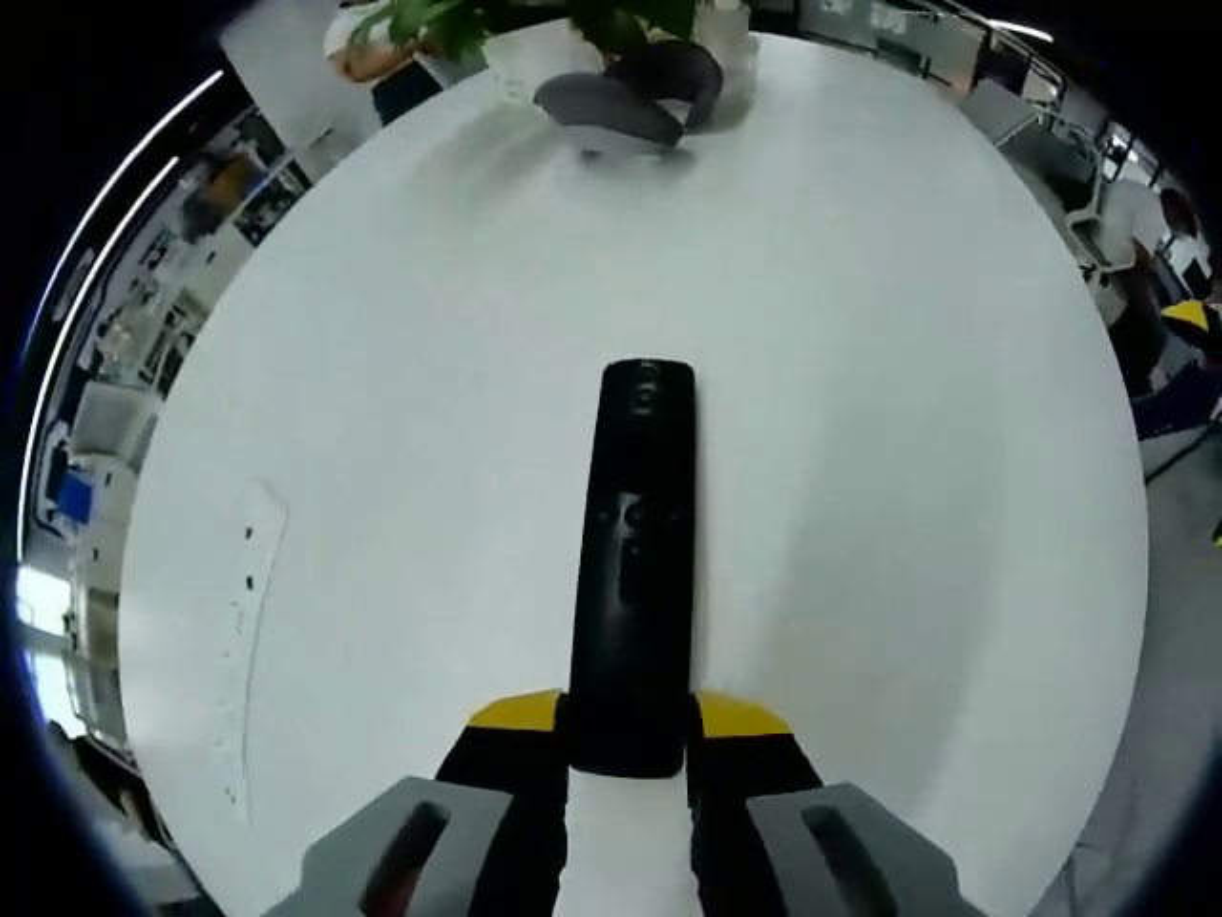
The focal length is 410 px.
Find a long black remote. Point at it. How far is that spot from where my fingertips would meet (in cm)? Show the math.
Where the fingertips would meet: pixel (623, 646), depth: about 12.4 cm
Long black remote: pixel (625, 707), depth: about 10.4 cm
Forward = object depth - fingertip depth = 10.4 - 12.4 = -2.0 cm
Right of the fingertips: about 0.1 cm
Down from the fingertips: about 1.2 cm
Total distance = sqrt(forward^2 + right^2 + down^2) = sqrt((-2.0)^2 + 0.1^2 + 1.2^2) = 2.3 cm
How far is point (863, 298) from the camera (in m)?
0.174
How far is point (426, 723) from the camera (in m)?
0.141
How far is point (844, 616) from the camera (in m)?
0.135
